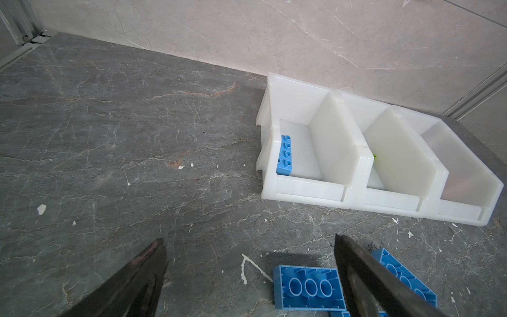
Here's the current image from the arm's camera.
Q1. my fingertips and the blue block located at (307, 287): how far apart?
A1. Around 12.6 cm to the blue block located at (307, 287).

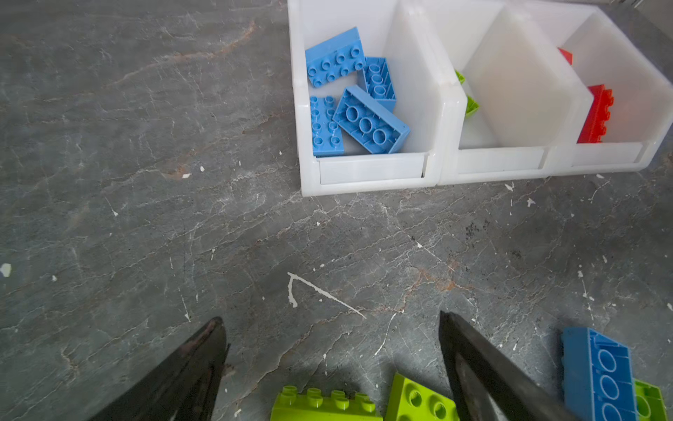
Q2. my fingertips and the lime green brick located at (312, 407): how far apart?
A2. Around 7.5 cm to the lime green brick located at (312, 407).

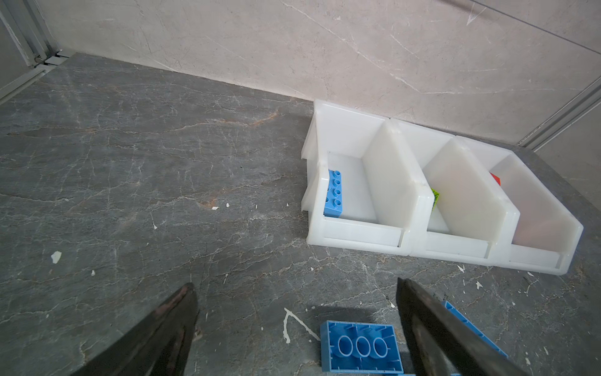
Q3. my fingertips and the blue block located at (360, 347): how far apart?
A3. Around 13.5 cm to the blue block located at (360, 347).

